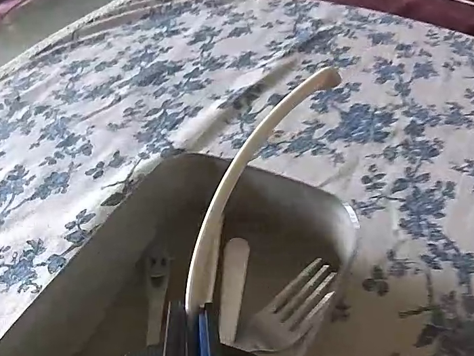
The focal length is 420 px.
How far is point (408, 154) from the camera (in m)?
0.296
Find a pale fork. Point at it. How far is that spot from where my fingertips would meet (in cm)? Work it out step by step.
Where the fingertips would meet: pixel (194, 329), depth ≈ 12.9 cm
Pale fork: pixel (296, 300), depth ≈ 22.3 cm
Ahead = object depth - fingertip depth = 22.3 - 12.9 = 9.4 cm
Right of the fingertips ≈ 5.7 cm
Down from the fingertips ≈ 1.1 cm
Distance = √(ahead² + right² + down²) = √(9.4² + 5.7² + 1.1²) = 11.0 cm
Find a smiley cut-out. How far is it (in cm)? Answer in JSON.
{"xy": [157, 266], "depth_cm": 25.6}
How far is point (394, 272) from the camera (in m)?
0.230
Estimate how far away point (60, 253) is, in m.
0.280
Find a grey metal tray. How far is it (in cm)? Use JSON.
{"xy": [72, 286], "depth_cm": 20.8}
